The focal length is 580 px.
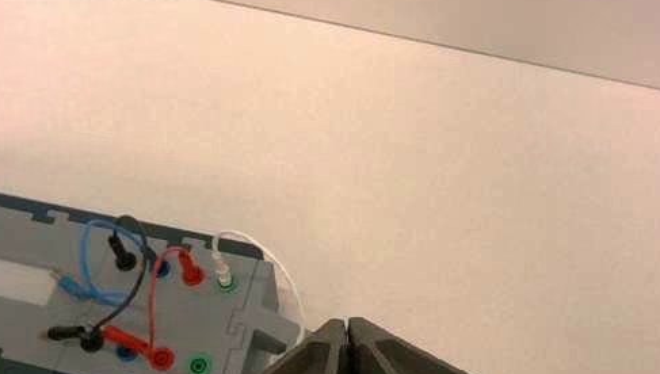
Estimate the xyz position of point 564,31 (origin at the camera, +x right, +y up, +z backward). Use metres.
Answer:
(0.217, 0.142, -0.554)

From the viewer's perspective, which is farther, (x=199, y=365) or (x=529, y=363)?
(x=529, y=363)

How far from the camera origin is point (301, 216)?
48.7 cm

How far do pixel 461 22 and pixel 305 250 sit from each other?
0.278 m

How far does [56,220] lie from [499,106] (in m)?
0.399

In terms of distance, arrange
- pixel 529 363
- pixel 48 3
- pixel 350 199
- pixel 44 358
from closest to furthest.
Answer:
pixel 44 358 < pixel 529 363 < pixel 350 199 < pixel 48 3

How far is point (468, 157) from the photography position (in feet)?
1.716

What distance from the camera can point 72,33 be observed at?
615 millimetres

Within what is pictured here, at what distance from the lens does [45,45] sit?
605 mm

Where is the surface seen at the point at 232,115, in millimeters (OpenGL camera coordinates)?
(-92, 66, -550)

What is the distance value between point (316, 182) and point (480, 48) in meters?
0.227

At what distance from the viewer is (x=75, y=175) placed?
1.669 feet

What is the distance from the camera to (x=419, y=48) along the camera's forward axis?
603 millimetres

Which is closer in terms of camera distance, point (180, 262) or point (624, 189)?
point (180, 262)

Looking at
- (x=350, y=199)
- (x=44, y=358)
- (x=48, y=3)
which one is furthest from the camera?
(x=48, y=3)

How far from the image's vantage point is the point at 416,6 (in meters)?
0.579

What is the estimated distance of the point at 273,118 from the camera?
1.799ft

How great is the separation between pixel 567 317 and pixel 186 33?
0.457 m

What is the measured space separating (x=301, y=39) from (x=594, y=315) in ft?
1.249

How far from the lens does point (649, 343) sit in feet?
1.393

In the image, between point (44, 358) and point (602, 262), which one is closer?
point (44, 358)

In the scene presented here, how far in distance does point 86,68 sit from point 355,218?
12.59 inches

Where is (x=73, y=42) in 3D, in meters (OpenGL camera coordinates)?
(-0.267, 0.149, -0.607)
